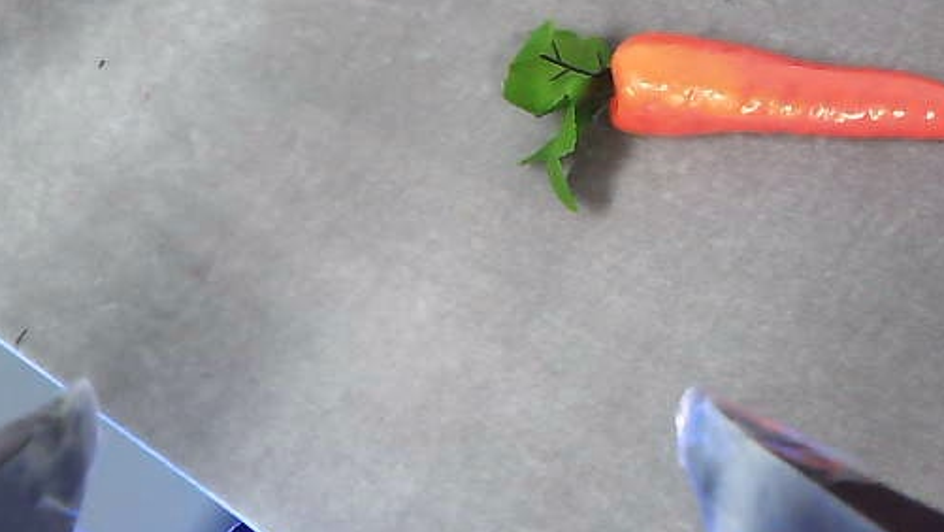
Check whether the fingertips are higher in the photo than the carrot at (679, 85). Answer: No.
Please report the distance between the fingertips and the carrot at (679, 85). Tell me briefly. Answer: My estimate: 23.7 cm.
